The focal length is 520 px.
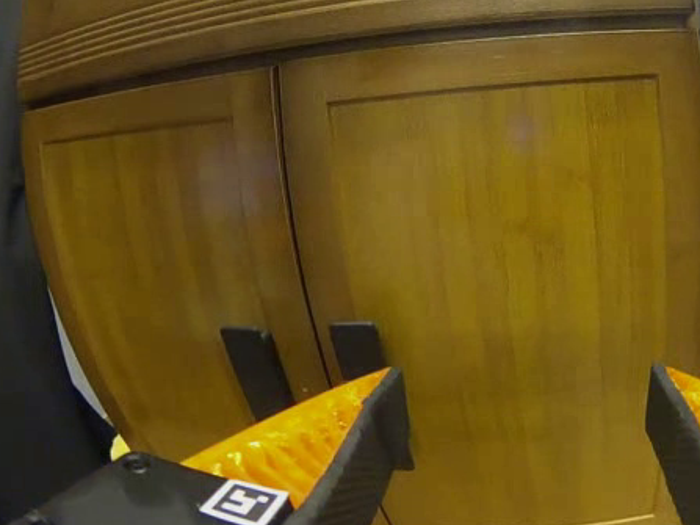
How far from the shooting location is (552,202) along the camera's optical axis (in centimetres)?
29.0

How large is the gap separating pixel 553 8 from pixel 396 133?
0.14 m

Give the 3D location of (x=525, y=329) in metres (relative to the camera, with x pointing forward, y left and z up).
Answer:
(0.326, -0.115, -0.055)

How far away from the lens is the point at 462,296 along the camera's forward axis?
12.95 inches

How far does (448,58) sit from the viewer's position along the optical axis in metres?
0.28

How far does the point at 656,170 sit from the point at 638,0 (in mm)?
127

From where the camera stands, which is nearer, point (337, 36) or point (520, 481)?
point (337, 36)

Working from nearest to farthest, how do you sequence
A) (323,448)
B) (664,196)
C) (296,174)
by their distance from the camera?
(323,448), (664,196), (296,174)

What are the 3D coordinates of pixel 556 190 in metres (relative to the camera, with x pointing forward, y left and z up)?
(0.286, -0.126, 0.049)

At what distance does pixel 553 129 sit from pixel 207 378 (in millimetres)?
350

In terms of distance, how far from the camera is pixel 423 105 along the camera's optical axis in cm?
29.4

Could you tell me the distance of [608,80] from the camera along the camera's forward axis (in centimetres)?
25.3

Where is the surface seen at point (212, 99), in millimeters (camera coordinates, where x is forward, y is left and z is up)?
(333, 104, 121)

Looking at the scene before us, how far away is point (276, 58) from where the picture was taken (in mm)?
318

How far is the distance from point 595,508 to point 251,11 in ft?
1.78

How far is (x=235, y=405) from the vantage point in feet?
1.36

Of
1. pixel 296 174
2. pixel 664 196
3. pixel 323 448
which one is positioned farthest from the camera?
pixel 296 174

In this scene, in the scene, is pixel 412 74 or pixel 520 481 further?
pixel 520 481

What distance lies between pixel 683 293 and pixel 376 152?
0.761 feet

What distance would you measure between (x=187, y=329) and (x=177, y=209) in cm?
10.9

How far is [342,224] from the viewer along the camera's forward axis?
0.34m

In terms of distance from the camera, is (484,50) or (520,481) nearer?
(484,50)

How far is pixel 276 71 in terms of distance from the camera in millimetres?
317
